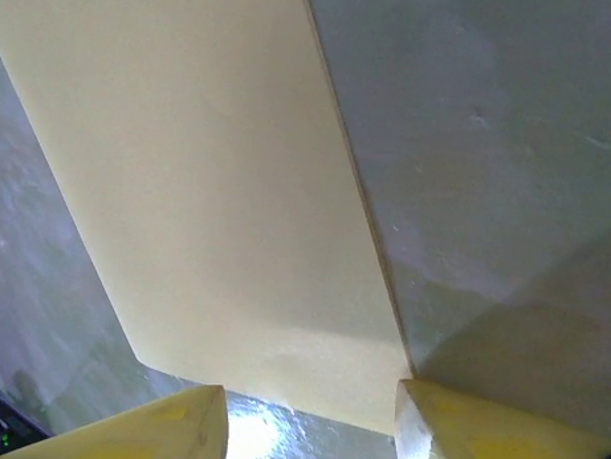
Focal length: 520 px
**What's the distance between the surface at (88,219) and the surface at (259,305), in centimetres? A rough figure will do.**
7 cm.

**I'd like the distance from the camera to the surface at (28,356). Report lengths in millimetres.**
293 mm.

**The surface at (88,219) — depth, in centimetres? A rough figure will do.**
15 cm.

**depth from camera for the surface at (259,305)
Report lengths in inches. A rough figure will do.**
4 in.

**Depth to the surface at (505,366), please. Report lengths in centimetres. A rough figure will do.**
8 cm.

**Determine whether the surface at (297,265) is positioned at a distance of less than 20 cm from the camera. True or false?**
True.

